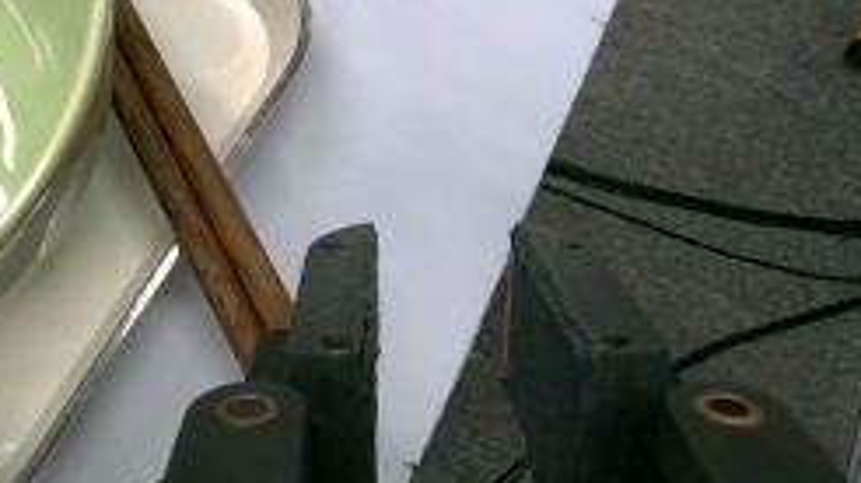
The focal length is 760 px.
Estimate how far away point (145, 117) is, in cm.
15.5
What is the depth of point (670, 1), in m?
0.985
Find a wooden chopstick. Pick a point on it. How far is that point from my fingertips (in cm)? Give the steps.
Where the fingertips would meet: pixel (439, 285), depth ≈ 11.2 cm
Wooden chopstick: pixel (218, 243), depth ≈ 14.8 cm
Forward = object depth - fingertip depth = 14.8 - 11.2 = 3.6 cm
Right of the fingertips ≈ -4.0 cm
Down from the fingertips ≈ -0.6 cm
Distance = √(forward² + right² + down²) = √(3.6² + (-4.0)² + (-0.6)²) = 5.4 cm
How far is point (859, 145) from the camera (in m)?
0.963
